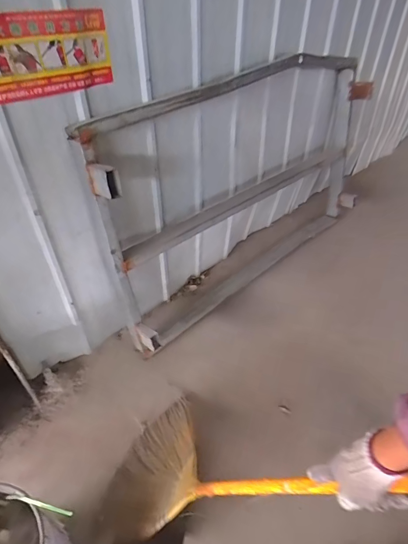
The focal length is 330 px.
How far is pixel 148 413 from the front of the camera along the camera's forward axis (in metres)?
1.223

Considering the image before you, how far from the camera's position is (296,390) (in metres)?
1.244

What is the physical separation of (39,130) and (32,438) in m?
1.021

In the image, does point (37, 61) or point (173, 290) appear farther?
point (173, 290)

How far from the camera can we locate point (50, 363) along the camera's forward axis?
132.7cm

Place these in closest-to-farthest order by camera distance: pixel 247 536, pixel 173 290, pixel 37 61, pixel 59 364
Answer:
pixel 37 61
pixel 247 536
pixel 59 364
pixel 173 290

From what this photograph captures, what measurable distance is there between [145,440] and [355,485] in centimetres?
88.0

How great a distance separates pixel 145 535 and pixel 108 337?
0.781 m

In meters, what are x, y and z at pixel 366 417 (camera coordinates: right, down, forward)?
(0.581, 0.521, 1.179)

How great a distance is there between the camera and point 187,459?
100.3 centimetres

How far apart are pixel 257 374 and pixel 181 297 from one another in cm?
58.3

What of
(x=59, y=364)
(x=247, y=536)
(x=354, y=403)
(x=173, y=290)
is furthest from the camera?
(x=173, y=290)

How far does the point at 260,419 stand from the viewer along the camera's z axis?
1204mm

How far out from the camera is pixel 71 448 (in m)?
1.152

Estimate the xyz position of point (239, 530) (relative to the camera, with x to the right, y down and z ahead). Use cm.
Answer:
(10.3, 74.4, 93.7)

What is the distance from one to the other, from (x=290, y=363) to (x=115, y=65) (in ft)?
3.854

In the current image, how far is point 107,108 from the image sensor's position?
1075 millimetres

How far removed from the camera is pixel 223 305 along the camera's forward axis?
5.517ft

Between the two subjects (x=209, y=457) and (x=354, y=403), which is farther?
(x=354, y=403)

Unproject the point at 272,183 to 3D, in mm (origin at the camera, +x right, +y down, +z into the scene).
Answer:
(357, -457, 1736)

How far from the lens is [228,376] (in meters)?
1.295

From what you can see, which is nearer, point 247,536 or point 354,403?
point 247,536

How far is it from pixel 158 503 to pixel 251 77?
1457 millimetres
